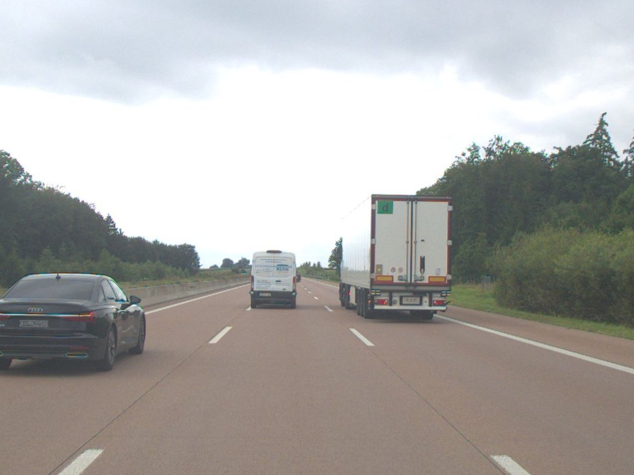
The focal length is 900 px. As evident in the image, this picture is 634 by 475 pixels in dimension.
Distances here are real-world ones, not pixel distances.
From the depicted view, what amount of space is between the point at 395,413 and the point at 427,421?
0.59m

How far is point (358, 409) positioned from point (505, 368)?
17.5ft

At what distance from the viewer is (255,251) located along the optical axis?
3716 centimetres

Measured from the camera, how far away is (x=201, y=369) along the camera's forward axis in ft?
47.0

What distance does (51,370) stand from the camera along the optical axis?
10690 millimetres

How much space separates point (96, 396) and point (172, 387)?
1.24m

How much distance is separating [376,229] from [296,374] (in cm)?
1437

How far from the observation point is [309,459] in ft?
24.6

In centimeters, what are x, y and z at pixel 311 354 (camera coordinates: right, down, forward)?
(-10, 213, 1700)

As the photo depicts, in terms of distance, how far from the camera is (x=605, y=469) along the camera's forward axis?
7.19 metres

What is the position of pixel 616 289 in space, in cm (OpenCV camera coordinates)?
(1143, 189, 3449)

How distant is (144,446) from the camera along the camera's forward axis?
7.93 m

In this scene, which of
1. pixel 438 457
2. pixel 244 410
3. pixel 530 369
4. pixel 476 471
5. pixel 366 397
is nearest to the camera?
pixel 476 471

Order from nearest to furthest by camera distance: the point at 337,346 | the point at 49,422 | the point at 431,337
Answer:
the point at 49,422, the point at 337,346, the point at 431,337

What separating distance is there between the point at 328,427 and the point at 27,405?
12.1 ft

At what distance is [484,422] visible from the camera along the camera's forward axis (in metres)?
9.48

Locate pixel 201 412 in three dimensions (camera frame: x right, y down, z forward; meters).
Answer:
(-1.28, 1.84, 9.89)

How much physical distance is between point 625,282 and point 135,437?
92.0ft

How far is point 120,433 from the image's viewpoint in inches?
337

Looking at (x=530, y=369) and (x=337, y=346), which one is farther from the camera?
(x=337, y=346)

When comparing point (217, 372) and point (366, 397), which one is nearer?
point (366, 397)

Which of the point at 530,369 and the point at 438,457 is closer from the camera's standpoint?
the point at 438,457

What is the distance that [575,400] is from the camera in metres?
11.2
